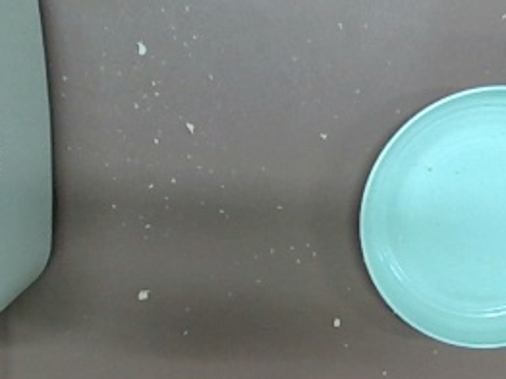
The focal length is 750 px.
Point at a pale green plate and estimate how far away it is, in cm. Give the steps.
Location: (491, 202)
Endpoints: (492, 87), (492, 345)
Size in pixels = 345 - 87 = 258 px
Real size ~ 19.8 cm
Depth = focal length * real size / size in pixels = 750 * 19.8 / 258 = 57.6 cm
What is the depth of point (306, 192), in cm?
56.7
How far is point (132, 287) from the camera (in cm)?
57.8
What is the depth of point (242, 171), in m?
0.562
